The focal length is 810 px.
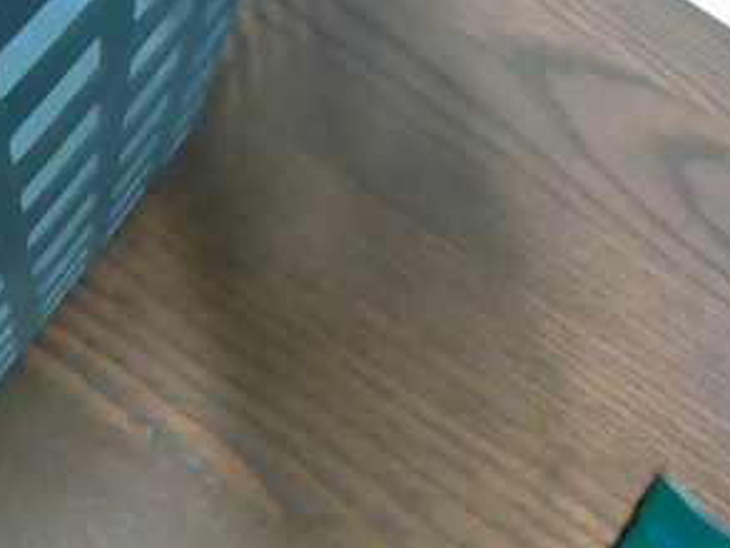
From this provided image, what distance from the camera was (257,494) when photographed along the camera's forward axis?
0.312 meters

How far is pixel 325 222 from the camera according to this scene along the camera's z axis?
1.179 feet

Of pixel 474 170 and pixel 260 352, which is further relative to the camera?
pixel 474 170

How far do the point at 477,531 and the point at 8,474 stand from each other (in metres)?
0.185

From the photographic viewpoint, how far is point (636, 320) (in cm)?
38.7

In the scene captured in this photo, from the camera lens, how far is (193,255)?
0.338 metres

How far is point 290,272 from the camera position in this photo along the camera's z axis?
0.347m

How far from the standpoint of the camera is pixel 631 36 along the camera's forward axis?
446mm

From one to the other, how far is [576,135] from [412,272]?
0.121m

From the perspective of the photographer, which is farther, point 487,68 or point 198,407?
point 487,68

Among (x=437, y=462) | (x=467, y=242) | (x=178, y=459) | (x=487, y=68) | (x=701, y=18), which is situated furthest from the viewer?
(x=701, y=18)

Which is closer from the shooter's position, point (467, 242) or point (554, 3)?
point (467, 242)

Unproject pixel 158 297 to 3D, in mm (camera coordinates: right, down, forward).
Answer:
(-84, 10, 327)

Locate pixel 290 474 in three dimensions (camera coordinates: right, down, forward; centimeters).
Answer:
(-3.0, 8.0, 31.8)

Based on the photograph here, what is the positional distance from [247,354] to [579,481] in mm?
155

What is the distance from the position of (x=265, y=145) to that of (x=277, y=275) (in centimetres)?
6.1

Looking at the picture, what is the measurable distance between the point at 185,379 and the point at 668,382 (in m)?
0.223

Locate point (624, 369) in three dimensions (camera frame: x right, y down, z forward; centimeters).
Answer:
(12.0, 4.5, 37.6)

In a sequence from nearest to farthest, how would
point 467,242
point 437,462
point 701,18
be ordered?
point 437,462, point 467,242, point 701,18

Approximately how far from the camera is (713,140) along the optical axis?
0.437 meters

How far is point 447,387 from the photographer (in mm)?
349

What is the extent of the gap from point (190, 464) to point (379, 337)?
96 mm

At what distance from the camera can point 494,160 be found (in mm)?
395
